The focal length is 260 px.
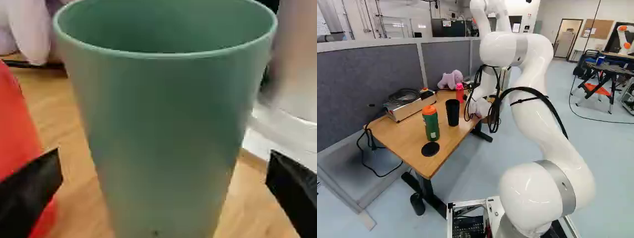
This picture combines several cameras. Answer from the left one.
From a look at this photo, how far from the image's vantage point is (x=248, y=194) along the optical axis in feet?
0.74

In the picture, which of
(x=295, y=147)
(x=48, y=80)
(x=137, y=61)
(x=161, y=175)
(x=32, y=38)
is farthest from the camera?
(x=48, y=80)

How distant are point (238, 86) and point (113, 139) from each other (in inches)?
1.90

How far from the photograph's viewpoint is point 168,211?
121 mm

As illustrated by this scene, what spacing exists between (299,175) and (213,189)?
6.0 cm

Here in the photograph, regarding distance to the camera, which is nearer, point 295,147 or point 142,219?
point 142,219

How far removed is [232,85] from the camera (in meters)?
0.08

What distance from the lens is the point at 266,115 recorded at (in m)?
0.29

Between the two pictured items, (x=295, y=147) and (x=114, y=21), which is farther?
(x=295, y=147)

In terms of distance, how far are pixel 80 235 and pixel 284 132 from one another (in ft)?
0.68

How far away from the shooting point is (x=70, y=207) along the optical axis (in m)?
0.22

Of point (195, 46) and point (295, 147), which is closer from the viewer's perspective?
point (195, 46)

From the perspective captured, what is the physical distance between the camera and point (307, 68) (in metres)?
0.25

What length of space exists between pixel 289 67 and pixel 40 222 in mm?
258

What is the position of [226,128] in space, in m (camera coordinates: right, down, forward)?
(0.025, 0.003, 0.098)

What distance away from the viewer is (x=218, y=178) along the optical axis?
4.65 inches

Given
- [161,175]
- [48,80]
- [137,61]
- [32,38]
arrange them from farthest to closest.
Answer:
[48,80], [32,38], [161,175], [137,61]

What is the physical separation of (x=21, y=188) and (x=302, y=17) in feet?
0.84

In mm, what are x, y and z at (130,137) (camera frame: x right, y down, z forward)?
(-10, 6, 94)

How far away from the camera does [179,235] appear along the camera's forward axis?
13.6 centimetres

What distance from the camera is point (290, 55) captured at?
10.14 inches

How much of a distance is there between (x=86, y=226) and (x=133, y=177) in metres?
0.12

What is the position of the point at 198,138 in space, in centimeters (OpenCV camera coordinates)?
(1.4, 0.7, 9.4)
